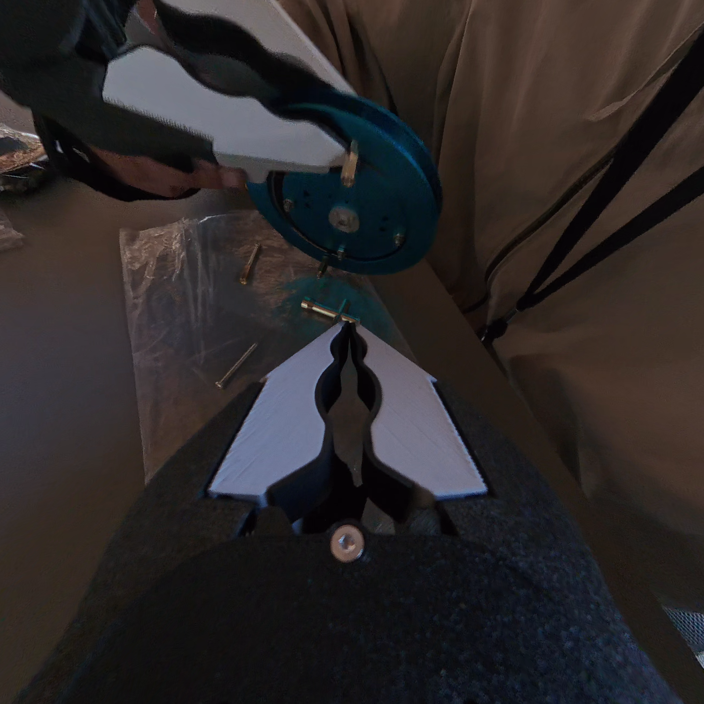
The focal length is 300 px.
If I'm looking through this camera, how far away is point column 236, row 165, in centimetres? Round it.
13 centimetres
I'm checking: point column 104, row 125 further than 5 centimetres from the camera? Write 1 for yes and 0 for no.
1
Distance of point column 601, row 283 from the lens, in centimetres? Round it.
20 centimetres
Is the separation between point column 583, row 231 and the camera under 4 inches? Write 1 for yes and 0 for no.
0
